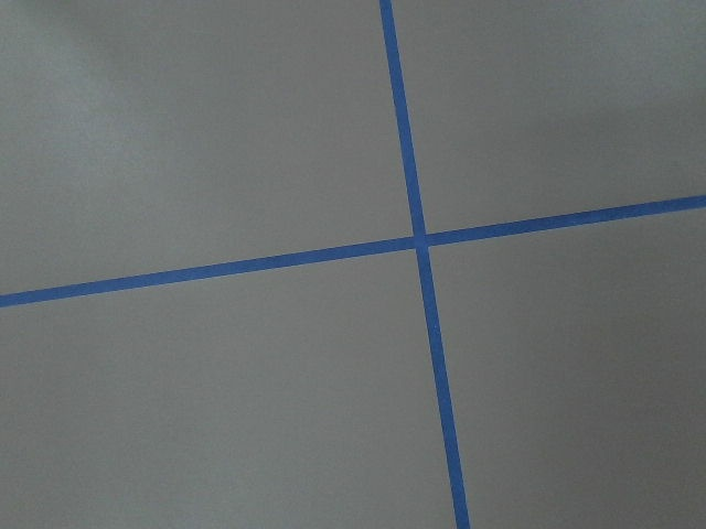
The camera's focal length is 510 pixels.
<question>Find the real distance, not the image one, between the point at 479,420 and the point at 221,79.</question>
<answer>34.3 cm</answer>
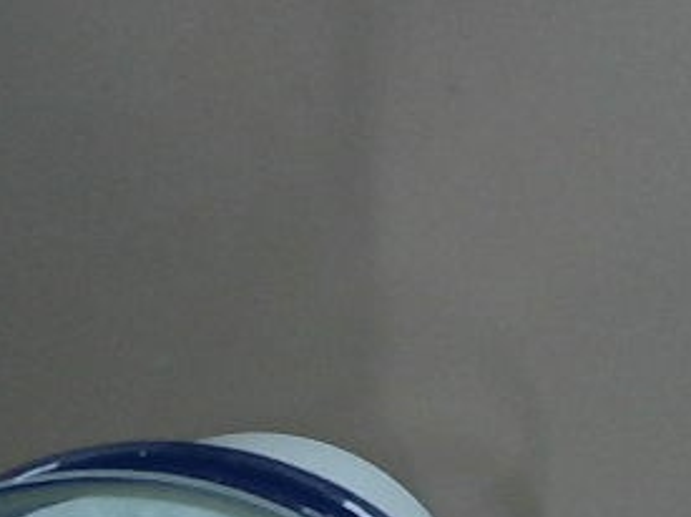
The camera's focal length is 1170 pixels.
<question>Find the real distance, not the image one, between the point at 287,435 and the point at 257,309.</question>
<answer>2.9 cm</answer>
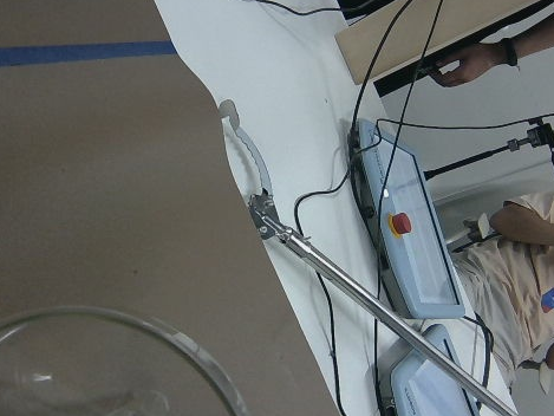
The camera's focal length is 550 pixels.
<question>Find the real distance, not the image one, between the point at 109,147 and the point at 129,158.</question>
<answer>1.3 cm</answer>
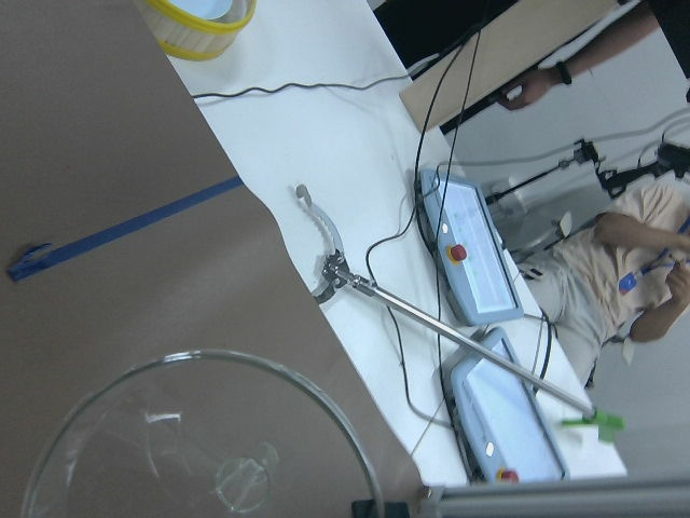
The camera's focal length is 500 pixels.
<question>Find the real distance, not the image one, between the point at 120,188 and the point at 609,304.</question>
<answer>176.9 cm</answer>
